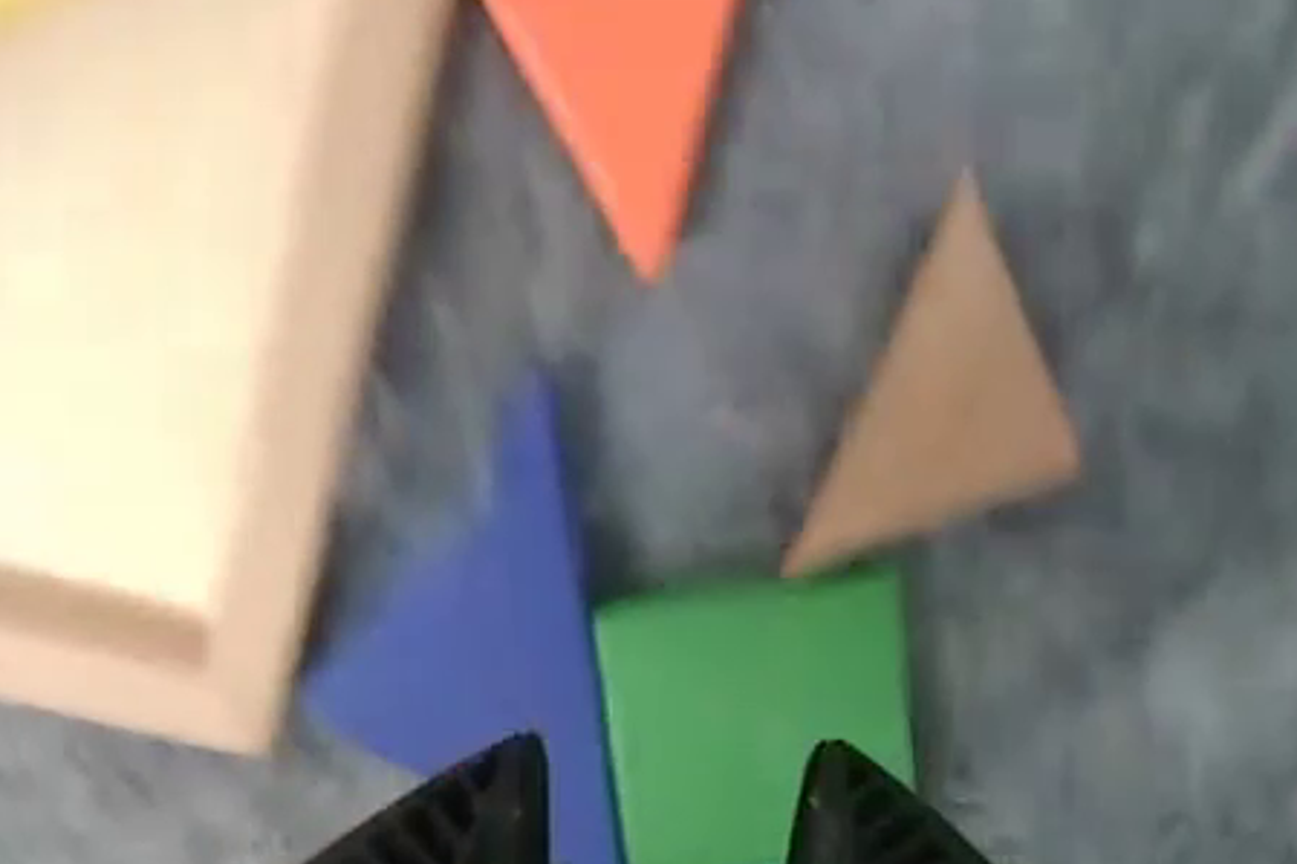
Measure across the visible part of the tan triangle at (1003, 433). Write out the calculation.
Actual size ~ 2.5 cm
Edges: (873, 373), (1078, 467)
Apparent size = sqrt((1078 - 873)**2 + (467 - 373)**2) = 226 px
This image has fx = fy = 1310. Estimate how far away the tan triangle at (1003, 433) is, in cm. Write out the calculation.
Distance from the camera = focal length * actual size / apparent size = 1310 * 2.5 / 226 = 14.5 cm
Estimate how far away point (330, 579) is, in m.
0.157
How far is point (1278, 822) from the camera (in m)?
0.165
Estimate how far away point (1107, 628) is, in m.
0.157
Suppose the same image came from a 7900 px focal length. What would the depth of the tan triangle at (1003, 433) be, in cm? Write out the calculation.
Distance from the camera = focal length * actual size / apparent size = 7900 * 2.5 / 226 = 87.4 cm
